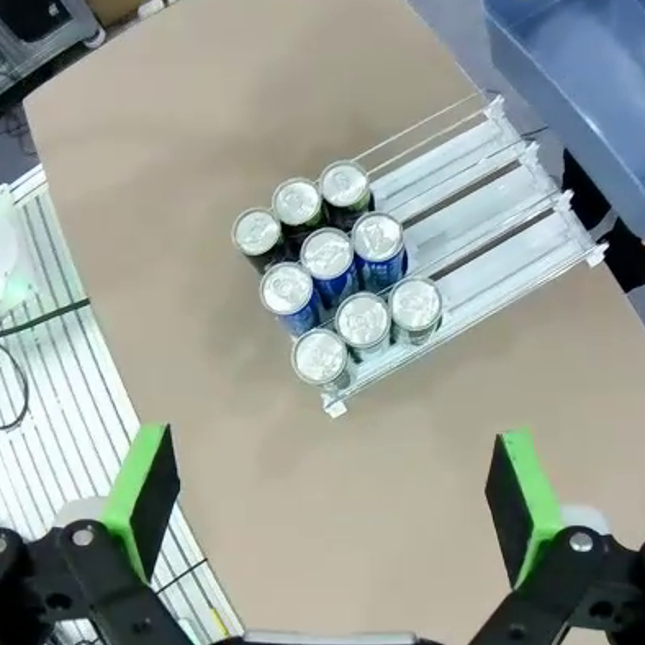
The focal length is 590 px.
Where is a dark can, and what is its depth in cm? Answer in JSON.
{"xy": [288, 297], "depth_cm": 56.9}
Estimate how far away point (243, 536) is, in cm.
65.4
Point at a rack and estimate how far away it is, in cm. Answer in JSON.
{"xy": [493, 230], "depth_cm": 69.8}
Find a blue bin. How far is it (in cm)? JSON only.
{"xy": [642, 76], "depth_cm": 49.6}
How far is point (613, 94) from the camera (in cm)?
50.3
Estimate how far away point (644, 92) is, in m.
0.493
